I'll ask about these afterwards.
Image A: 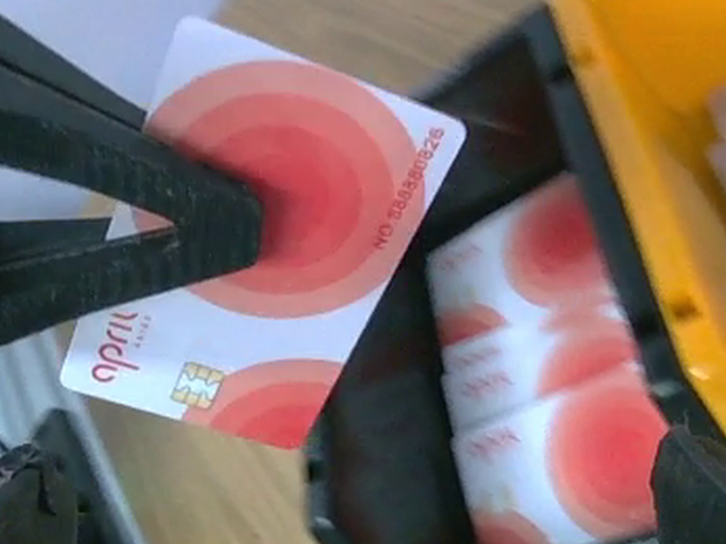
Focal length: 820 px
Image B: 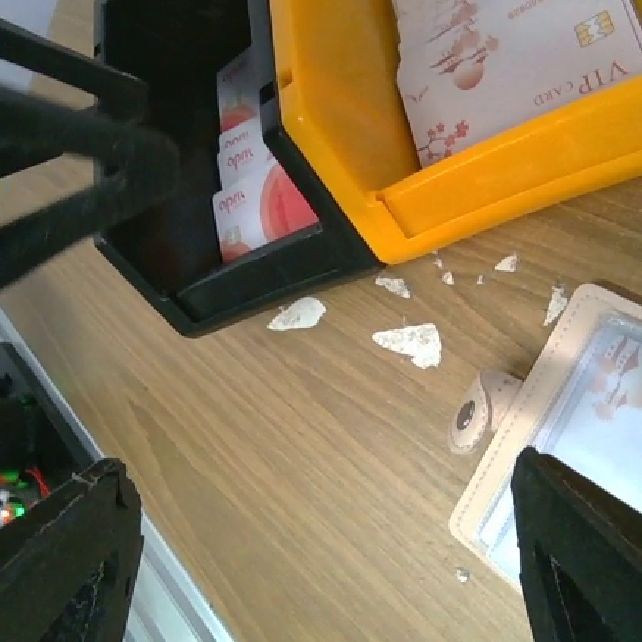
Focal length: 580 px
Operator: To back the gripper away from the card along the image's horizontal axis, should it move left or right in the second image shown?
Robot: left
